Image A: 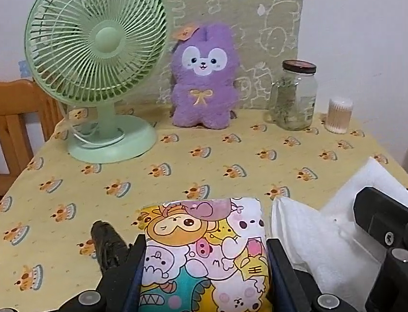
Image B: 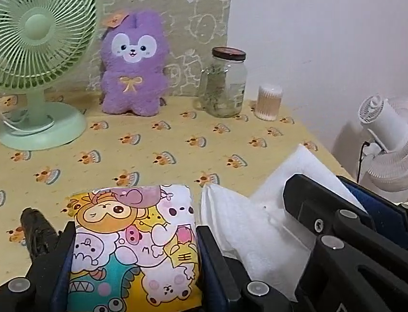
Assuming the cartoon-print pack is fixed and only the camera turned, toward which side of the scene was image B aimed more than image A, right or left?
right

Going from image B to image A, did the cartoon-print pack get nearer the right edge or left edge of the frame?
right edge

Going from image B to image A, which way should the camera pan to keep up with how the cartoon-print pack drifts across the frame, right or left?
right

